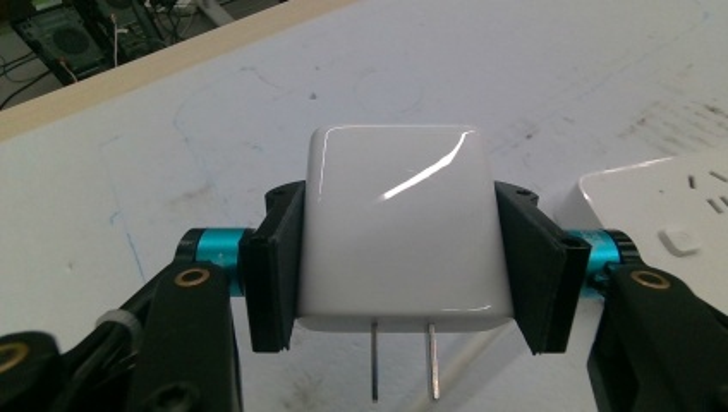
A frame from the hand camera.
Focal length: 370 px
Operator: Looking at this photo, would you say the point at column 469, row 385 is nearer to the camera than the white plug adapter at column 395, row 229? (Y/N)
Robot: N
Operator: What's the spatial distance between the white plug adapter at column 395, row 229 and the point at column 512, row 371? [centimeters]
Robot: 12.3 cm
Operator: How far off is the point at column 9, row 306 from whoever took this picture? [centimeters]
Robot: 19.5 cm
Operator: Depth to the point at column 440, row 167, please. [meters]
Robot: 0.085 m
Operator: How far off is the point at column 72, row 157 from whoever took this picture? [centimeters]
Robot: 25.3 cm
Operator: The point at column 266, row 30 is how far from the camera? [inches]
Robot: 13.0 in
